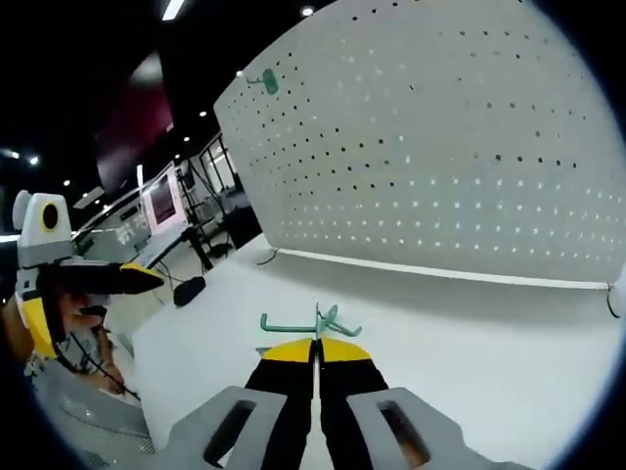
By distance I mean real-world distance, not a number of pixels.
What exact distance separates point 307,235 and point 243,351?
22.5 centimetres

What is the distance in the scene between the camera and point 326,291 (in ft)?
0.98

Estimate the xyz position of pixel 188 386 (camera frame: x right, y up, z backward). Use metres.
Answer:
(-0.176, -0.197, -0.191)

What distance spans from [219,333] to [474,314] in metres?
0.35

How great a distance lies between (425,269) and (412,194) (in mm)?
113

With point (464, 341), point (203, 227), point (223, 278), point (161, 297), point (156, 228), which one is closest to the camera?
point (464, 341)

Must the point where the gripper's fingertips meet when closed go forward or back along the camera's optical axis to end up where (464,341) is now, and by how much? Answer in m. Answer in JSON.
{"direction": "forward", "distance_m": 0.021}

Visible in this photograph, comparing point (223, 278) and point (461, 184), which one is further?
point (223, 278)

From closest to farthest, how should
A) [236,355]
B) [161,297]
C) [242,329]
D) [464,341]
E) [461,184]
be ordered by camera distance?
[464,341], [461,184], [236,355], [242,329], [161,297]

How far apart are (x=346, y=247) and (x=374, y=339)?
16.2 cm

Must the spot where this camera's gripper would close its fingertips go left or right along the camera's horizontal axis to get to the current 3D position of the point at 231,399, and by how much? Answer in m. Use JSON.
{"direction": "left", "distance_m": 0.038}

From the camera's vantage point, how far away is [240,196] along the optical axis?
8.377ft

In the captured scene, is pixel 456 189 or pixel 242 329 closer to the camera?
pixel 456 189

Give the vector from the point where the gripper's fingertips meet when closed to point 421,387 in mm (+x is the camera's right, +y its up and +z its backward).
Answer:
(80, -72, -4)

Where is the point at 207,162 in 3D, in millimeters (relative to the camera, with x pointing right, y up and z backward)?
(-3017, 2232, -4868)

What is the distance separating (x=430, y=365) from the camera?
0.478 ft

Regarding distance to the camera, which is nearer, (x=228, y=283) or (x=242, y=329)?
(x=242, y=329)

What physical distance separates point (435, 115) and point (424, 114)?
0.01 m

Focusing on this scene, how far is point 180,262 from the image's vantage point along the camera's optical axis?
10.706 ft

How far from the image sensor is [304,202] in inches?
13.04

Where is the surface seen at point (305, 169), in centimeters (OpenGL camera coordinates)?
(-1.6, 10.7, -29.1)

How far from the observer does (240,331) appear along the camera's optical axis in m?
0.27

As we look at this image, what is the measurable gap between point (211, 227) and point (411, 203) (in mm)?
4627

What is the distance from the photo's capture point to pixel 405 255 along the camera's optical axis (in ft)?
0.87

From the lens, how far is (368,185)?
0.24m

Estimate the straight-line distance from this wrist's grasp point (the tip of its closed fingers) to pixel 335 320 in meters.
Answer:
0.12

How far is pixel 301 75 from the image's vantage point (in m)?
0.20
